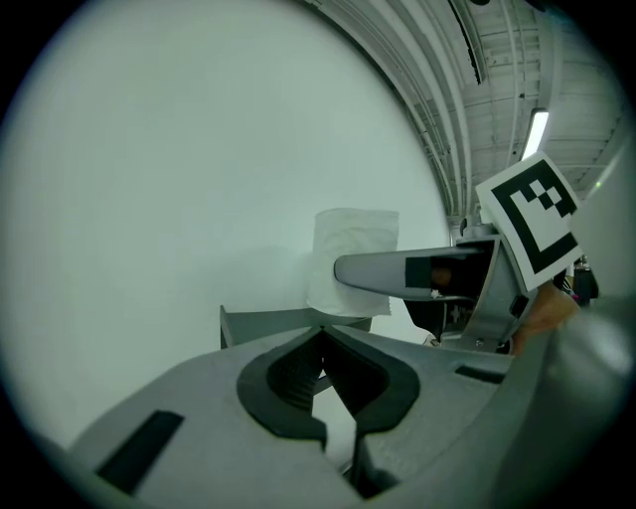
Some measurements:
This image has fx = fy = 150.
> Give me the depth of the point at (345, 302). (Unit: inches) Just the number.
5.1
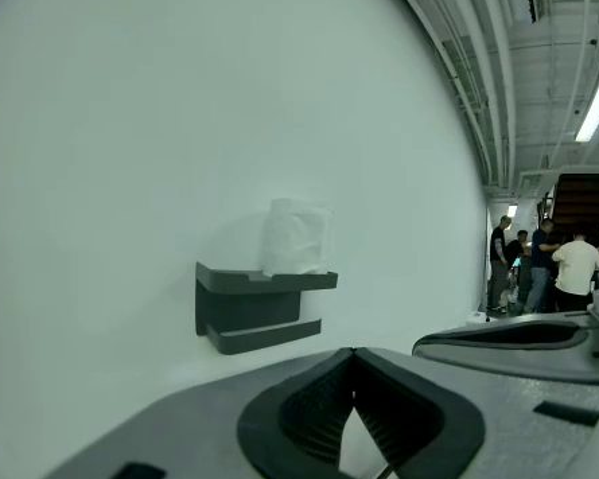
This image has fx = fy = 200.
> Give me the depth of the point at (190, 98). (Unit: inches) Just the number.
9.4
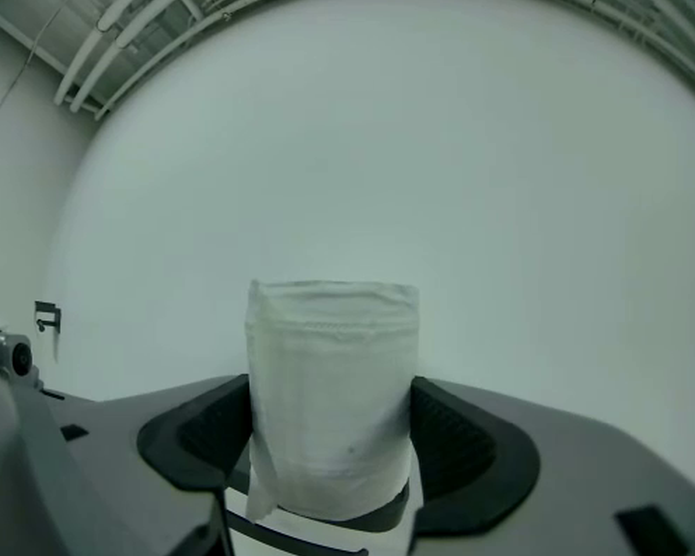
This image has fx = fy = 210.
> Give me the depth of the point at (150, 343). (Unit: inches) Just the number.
8.6
